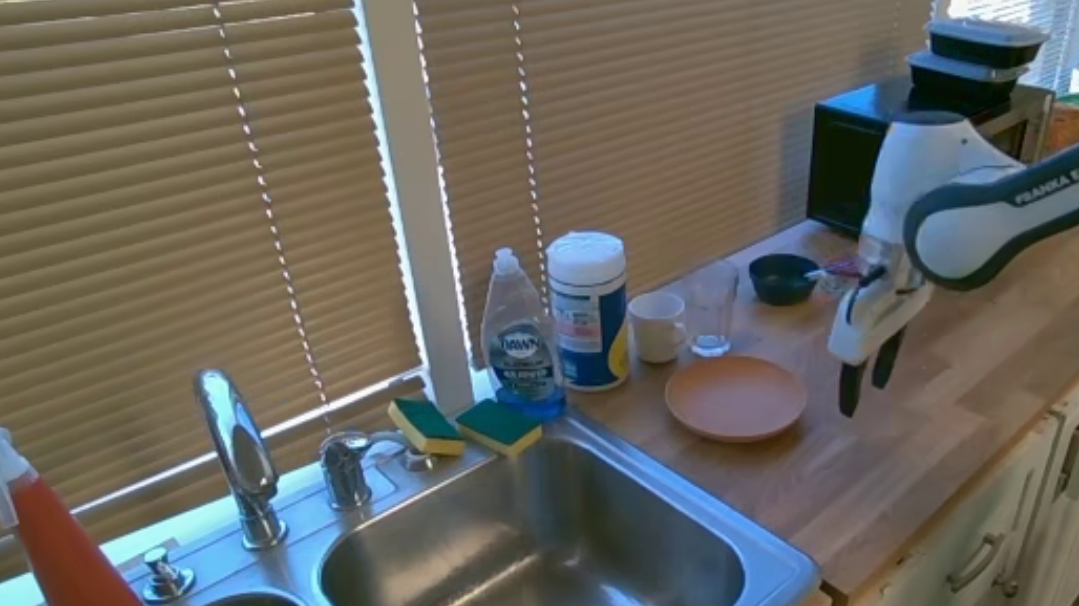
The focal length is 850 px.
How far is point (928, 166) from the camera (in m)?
0.841
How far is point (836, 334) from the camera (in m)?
0.906
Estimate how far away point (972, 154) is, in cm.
83.1
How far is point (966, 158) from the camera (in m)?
0.835
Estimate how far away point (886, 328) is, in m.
0.949
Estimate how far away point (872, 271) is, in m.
0.902
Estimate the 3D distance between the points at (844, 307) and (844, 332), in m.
0.027
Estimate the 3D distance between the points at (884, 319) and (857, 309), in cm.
6.3
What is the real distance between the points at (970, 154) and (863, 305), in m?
0.181
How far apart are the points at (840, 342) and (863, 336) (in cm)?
2.5
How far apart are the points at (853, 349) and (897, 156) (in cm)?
20.3
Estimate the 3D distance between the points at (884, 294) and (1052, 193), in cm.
22.6
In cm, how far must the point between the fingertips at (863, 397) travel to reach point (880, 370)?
4.5
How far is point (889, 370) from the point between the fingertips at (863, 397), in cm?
4.8
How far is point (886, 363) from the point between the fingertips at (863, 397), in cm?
5.2
